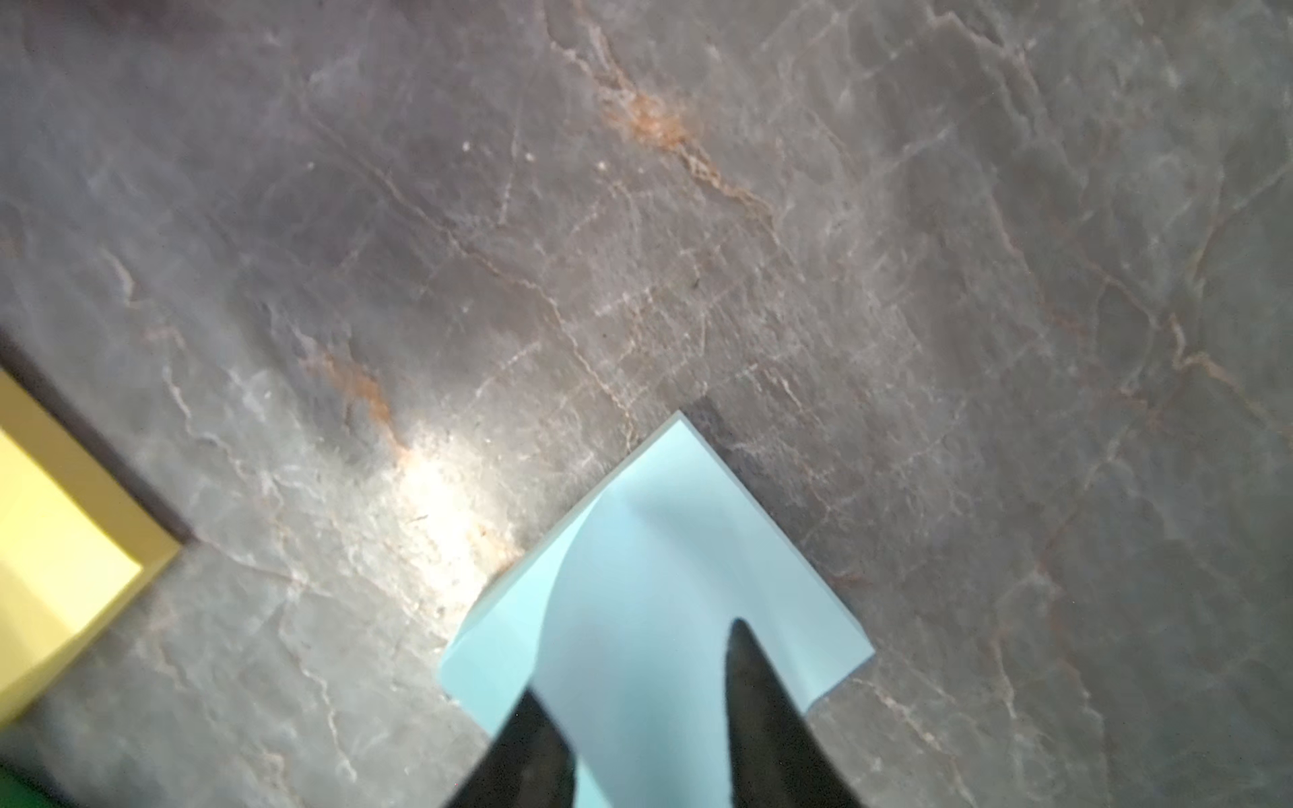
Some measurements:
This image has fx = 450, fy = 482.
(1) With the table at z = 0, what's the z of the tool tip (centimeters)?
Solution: 3.1 centimeters
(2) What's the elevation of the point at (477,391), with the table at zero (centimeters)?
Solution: 0.0 centimeters
